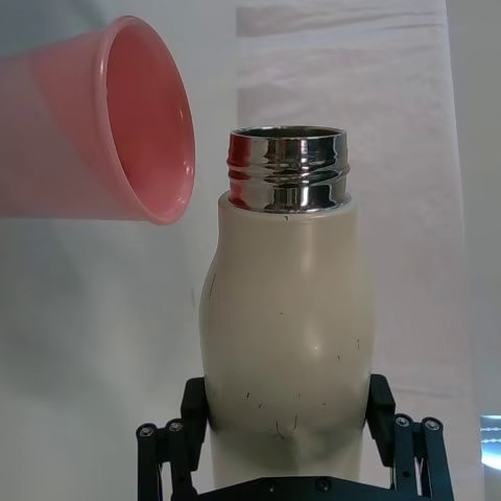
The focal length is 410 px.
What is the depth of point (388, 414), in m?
0.151
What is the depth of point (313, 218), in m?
0.122
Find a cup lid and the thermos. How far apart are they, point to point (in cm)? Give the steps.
Cup lid: at (91, 132), depth ≈ 11.2 cm
Thermos: at (286, 334), depth ≈ 13.0 cm
Difference across the image ≈ 8.0 cm
Depth difference = 13.0 - 11.2 = 1.8 cm
Straight-line distance = √(difference across the image² + depth difference²) = √(8.0² + 1.8²) = 8.2 cm
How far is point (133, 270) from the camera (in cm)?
28.6
